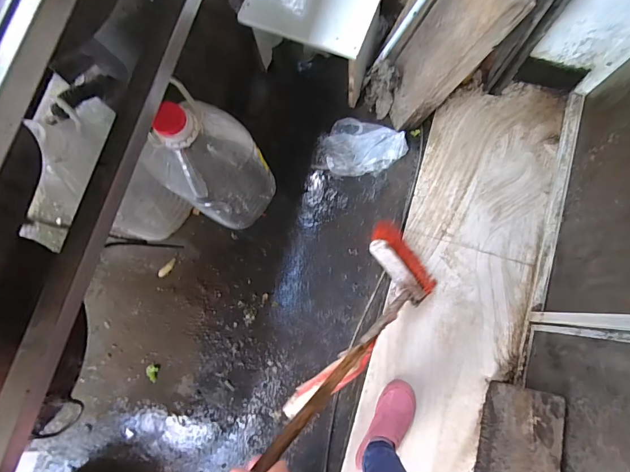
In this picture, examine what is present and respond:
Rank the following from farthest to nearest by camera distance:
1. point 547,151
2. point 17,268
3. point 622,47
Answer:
point 547,151
point 622,47
point 17,268

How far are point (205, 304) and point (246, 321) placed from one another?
0.428 ft

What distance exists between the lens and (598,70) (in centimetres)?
102.2

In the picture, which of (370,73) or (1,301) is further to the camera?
(370,73)

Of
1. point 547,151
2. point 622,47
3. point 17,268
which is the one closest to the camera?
point 17,268

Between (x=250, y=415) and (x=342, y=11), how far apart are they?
3.674 ft

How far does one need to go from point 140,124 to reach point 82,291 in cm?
26.3

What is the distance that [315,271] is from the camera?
3.674 feet

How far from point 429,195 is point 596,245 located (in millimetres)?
448

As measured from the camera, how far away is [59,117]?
31.37 inches

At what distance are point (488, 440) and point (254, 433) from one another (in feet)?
2.04

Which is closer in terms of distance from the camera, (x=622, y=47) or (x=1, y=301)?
(x=1, y=301)

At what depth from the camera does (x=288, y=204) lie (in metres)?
1.18

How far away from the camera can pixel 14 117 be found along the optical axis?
16.31 inches

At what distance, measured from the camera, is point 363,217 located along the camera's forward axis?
1.14 m

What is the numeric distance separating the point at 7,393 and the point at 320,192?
823 millimetres

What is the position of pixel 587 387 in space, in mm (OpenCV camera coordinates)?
(568, 315, 740)

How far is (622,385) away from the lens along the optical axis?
2.146 ft

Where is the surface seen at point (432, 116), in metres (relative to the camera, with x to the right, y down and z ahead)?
(0.367, -0.371, 1.155)

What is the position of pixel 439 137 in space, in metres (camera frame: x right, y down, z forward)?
(0.386, -0.304, 1.150)

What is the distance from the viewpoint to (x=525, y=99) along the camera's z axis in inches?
45.59

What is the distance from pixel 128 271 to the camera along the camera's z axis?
3.848 feet
